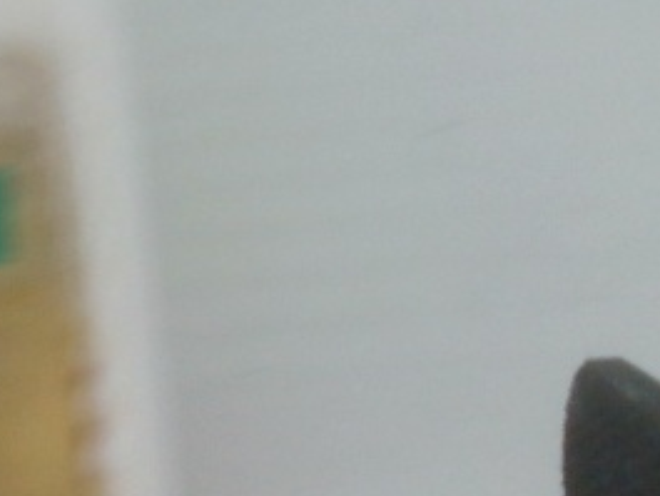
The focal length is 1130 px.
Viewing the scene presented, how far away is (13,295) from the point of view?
11.79 inches

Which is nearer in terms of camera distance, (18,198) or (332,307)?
(18,198)

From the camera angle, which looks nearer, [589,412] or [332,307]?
[589,412]

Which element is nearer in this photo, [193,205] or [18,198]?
[18,198]

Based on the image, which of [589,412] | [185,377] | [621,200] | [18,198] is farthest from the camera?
[621,200]

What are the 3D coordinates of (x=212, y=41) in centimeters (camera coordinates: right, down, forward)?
(-4.1, -7.3, 39.4)

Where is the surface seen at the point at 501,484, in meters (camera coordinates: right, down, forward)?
(0.054, 0.075, 0.378)

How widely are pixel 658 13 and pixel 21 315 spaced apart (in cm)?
26.2

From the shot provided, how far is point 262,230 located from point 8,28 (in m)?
0.11

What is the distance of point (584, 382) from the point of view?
0.12 m

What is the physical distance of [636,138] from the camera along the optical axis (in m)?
0.42

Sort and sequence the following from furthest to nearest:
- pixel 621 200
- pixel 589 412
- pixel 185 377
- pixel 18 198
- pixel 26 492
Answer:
pixel 621 200 > pixel 185 377 > pixel 18 198 > pixel 26 492 > pixel 589 412

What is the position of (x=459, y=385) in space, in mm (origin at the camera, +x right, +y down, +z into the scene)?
(42, 44, 383)

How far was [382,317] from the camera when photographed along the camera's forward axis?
38.3 centimetres

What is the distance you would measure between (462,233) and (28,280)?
157 mm

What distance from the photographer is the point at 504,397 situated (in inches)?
15.16

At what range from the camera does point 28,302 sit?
0.30 meters

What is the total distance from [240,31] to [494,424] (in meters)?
0.16

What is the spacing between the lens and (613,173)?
16.16 inches

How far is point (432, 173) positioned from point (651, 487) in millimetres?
297

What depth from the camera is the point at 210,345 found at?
37.0 centimetres

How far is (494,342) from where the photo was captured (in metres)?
0.39

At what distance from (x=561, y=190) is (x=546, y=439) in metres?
0.09
